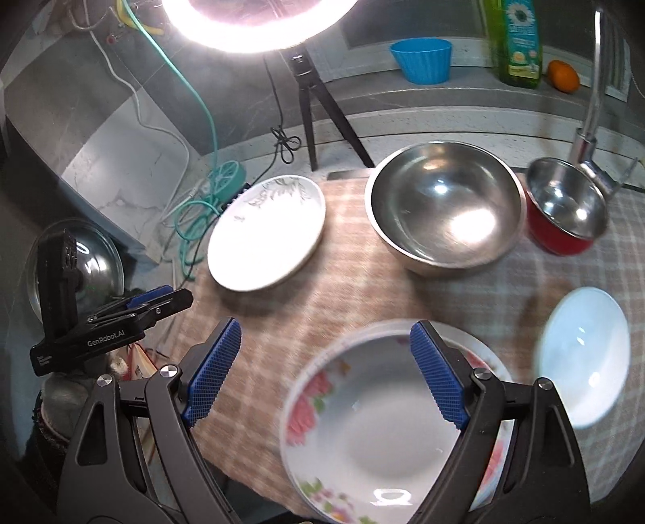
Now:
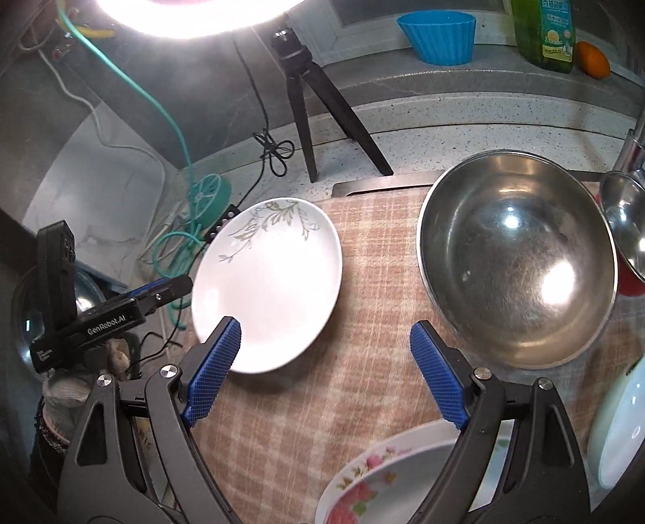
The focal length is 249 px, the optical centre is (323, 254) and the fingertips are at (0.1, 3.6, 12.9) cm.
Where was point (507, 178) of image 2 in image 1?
[440, 160]
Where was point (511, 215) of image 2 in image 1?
[442, 184]
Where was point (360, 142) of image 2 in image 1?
[351, 142]
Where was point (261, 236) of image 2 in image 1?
[268, 203]
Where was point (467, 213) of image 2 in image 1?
[408, 183]
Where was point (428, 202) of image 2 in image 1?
[378, 176]
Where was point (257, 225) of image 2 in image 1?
[266, 196]
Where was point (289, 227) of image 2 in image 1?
[290, 197]
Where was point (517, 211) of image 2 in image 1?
[447, 182]
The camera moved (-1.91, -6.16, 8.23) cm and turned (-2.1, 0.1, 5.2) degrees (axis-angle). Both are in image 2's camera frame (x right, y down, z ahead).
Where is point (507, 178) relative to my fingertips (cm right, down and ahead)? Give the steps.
Same point in image 1: (440, 160)
Lens distortion: too large to triangulate
Estimated depth ≈ 13.5 cm
Right of the camera ≈ 13.1 cm
Down from the camera ≈ -5.4 cm
From the fingertips = (right, down, depth) - fingertips = (13.1, -5.4, 13.5) - (0.1, 3.6, 12.9) = (13.0, -9.0, 0.6) cm
If I closed now, would that point be between the fingertips? no
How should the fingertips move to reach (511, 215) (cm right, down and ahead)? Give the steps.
Same point in image 1: (442, 184)
Lens distortion: too large to triangulate
Estimated depth ≈ 14.2 cm
Right of the camera ≈ 13.7 cm
Down from the camera ≈ -2.9 cm
From the fingertips = (right, down, depth) - fingertips = (13.7, -2.9, 14.2) - (0.1, 3.6, 12.9) = (13.6, -6.5, 1.3) cm
If I closed now, would that point be between the fingertips? no
